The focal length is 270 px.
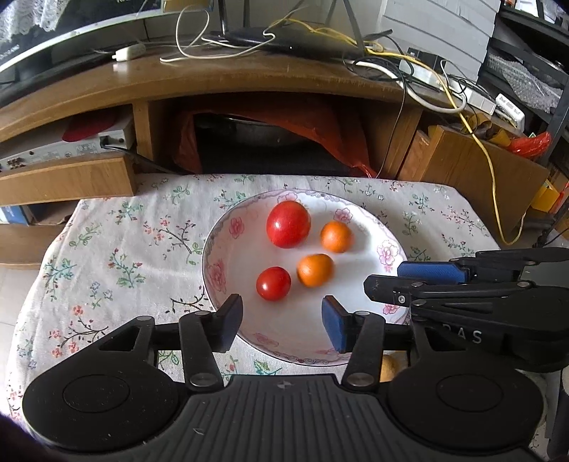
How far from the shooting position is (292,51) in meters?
0.339

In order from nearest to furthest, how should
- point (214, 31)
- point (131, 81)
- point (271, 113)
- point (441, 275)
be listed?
point (441, 275) < point (131, 81) < point (271, 113) < point (214, 31)

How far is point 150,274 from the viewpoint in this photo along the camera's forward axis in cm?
22.5

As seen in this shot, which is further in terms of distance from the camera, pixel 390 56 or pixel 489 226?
pixel 489 226

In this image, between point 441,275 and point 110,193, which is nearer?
point 441,275

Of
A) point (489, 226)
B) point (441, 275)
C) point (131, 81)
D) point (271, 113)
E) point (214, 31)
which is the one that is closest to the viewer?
point (441, 275)

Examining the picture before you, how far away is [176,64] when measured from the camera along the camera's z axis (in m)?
0.270

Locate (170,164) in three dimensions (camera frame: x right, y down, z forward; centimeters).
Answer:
(-16.2, -10.7, 34.7)

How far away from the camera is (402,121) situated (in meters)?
0.413

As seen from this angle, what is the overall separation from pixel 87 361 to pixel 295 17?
65.6 centimetres

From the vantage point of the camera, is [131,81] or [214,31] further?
[214,31]

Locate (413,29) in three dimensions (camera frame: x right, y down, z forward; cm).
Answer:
(34.2, -55.6, 47.3)

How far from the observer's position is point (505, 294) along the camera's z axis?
8.9 centimetres

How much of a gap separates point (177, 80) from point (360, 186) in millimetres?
267

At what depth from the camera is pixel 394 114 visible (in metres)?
0.429

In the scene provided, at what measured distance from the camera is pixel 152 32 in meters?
0.460

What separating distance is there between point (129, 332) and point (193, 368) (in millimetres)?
34

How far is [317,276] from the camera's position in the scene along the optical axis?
0.221m

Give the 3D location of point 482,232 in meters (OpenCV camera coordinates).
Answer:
(0.292, -0.010, 0.313)

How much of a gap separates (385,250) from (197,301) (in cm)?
18.3

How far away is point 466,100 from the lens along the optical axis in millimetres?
346

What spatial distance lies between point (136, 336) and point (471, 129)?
0.480 m

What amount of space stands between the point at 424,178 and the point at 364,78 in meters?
0.186
